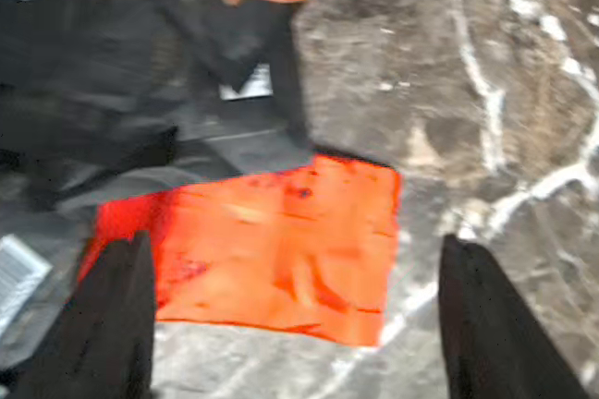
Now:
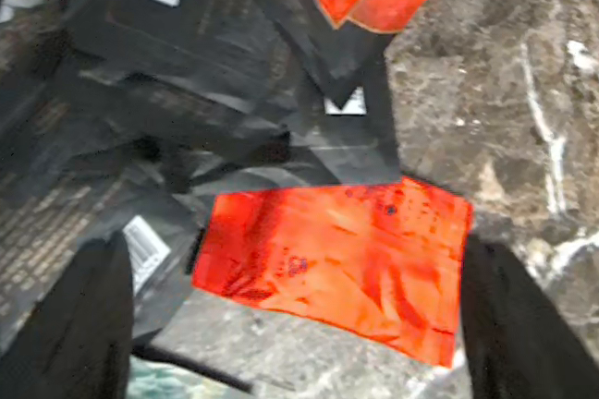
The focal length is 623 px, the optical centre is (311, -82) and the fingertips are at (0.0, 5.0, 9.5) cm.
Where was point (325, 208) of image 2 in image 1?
[225, 203]
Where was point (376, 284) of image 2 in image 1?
[289, 274]
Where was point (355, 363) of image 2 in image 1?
[273, 354]
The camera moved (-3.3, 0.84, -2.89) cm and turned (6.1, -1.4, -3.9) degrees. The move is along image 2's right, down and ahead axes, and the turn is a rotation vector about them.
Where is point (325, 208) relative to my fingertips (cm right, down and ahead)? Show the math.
Same point in image 1: (225, 203)
Lens distortion: small
With the camera's turn undone = (225, 203) rotated by (-6.1, 1.4, 3.9) degrees = (214, 280)
Parallax in x = 214 - 325 = -111 px
Pixels from centre = 214 - 311 = -97 px
Depth = (focal length * move right - pixels from centre * move ahead) / parallax = (623 * (-3.3) - (-97) * (-2.89)) / (-111) = (-2055.9 - 280.33) / (-111) = -2336.23 / (-111) = 21.0 cm
Right of the camera: about 0.5 cm
Down from the camera: about 9.2 cm
From the fingertips = (right, down, depth) - fingertips = (0.5, 9.2, 21.0) - (0.0, 5.0, 9.5) = (0.5, 4.2, 11.5) cm
Would closing now pinch that exact spot? no
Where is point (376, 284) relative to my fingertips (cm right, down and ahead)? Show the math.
Same point in image 1: (289, 274)
Lens distortion: small
With the camera's turn undone = (289, 274) rotated by (-6.1, 1.4, 3.9) degrees = (275, 366)
Parallax in x = 275 - 376 = -101 px
Pixels from centre = 275 - 311 = -36 px
Depth = (focal length * move right - pixels from centre * move ahead) / parallax = (623 * (-3.3) - (-36) * (-2.89)) / (-101) = (-2055.9 - 104.04) / (-101) = -2159.94 / (-101) = 21.4 cm
Right of the camera: about 2.2 cm
Down from the camera: about 11.8 cm
From the fingertips = (right, down, depth) - fingertips = (2.2, 11.8, 21.4) - (0.0, 5.0, 9.5) = (2.2, 6.8, 11.9) cm
Would closing now pinch that exact spot? no
